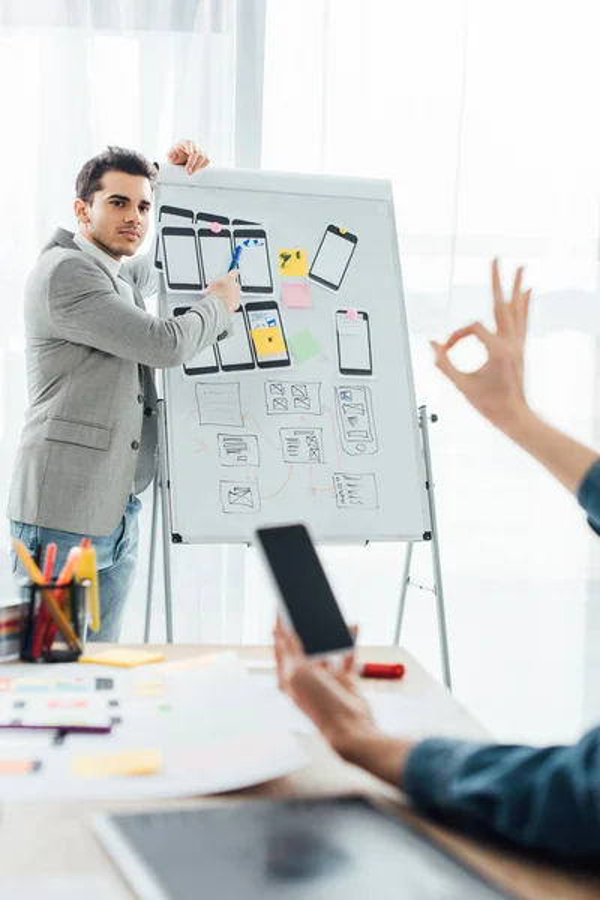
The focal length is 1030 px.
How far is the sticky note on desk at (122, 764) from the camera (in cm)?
102.8
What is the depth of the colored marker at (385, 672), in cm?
143.1
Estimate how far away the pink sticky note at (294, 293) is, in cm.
267.8
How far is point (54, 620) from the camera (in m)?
1.40
